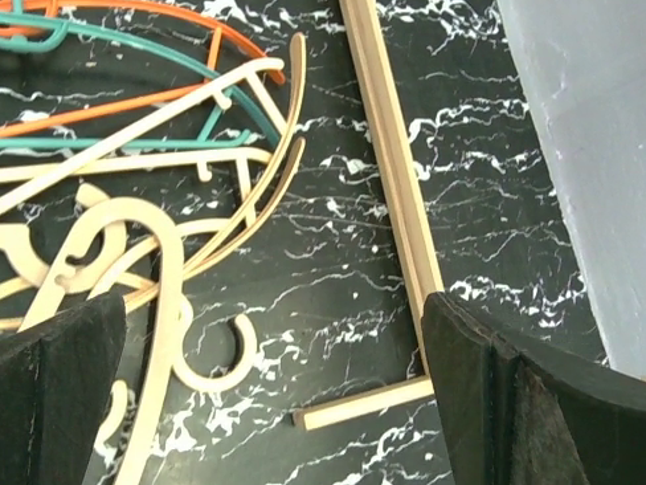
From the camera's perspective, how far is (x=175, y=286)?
14.47 inches

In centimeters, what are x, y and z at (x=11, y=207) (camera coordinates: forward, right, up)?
(33.7, -20.8, 2.3)

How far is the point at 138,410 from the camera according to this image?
0.35 m

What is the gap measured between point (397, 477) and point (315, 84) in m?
0.36

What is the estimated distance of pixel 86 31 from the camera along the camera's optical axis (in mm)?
375

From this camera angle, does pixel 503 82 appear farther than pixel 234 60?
Yes

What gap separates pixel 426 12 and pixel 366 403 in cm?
42.3

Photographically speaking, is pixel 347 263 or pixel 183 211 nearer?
pixel 183 211

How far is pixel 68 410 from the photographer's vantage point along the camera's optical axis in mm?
108

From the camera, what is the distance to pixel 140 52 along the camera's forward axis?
42.8 cm

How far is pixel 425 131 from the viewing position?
1.771ft

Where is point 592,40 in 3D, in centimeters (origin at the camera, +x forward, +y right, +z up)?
(56.5, 28.9, 21.6)

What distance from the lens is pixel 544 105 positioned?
616 millimetres

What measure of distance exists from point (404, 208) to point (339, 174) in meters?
0.07

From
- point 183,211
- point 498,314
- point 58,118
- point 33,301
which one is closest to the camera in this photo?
point 33,301

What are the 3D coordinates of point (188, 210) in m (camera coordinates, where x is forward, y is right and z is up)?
(0.416, -0.109, 0.026)

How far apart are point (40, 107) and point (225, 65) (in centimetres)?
15.8

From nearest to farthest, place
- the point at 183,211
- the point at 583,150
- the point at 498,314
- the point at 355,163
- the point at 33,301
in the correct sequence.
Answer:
1. the point at 33,301
2. the point at 183,211
3. the point at 355,163
4. the point at 498,314
5. the point at 583,150

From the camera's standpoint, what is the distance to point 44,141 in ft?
1.15

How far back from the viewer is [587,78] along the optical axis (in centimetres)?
57.4

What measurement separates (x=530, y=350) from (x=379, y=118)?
0.42 meters

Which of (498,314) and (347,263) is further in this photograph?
(498,314)

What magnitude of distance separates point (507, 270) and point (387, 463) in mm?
233
